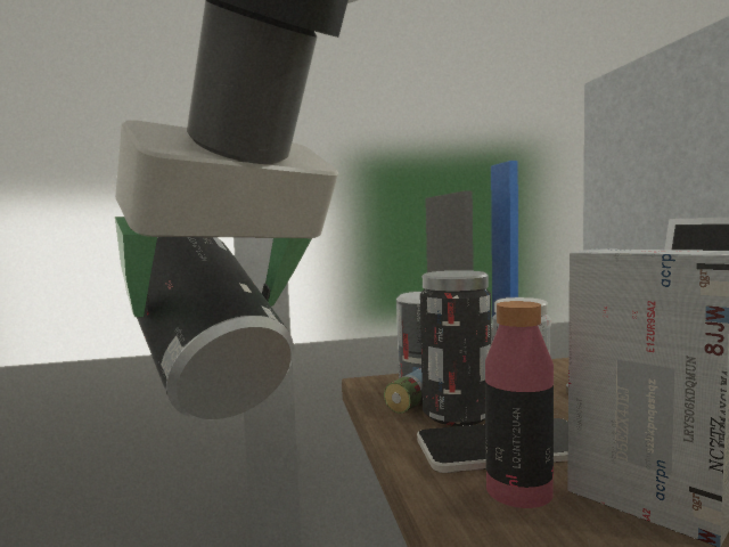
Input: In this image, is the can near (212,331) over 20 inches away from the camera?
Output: No.
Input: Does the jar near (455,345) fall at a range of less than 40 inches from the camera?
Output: Yes.
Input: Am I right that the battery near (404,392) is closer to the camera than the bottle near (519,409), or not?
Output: No.
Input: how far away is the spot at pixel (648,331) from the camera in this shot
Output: 12.3 inches.
